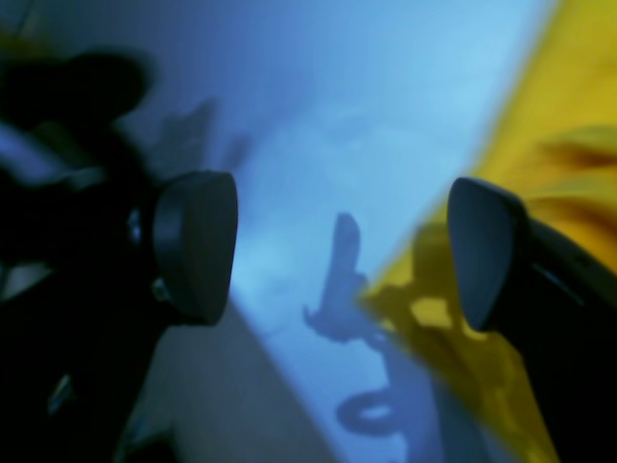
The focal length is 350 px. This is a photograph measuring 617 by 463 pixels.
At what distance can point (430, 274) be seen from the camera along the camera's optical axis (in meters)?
0.216

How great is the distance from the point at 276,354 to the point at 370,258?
12.3cm

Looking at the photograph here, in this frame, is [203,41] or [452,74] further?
[203,41]

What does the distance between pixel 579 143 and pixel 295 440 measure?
28.7 cm

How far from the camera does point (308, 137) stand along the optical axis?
0.277m

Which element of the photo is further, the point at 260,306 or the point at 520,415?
the point at 260,306

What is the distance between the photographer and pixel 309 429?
27.9cm

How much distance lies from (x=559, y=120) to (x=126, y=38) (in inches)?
19.18

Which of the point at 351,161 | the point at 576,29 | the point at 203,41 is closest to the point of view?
the point at 576,29

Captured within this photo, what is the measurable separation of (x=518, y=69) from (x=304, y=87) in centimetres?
15.2

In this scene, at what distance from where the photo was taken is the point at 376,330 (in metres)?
0.240

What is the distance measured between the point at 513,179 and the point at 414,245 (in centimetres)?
6.9

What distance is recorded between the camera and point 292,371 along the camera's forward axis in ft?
0.951

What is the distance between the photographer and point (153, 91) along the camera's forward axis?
0.414 m

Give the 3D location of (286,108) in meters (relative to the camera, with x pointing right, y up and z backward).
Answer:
(-0.017, 0.100, -0.290)

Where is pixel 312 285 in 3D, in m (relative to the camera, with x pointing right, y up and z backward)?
(0.003, -0.042, -0.275)

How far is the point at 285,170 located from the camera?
0.956 ft

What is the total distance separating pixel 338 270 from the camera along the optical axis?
260mm

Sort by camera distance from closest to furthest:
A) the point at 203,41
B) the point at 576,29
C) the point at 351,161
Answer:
the point at 576,29 < the point at 351,161 < the point at 203,41

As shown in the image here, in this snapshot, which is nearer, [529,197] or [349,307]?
[529,197]

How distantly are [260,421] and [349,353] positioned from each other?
0.118 meters

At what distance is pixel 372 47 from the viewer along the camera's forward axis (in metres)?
0.241

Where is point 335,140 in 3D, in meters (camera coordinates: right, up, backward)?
(0.021, 0.067, -0.260)
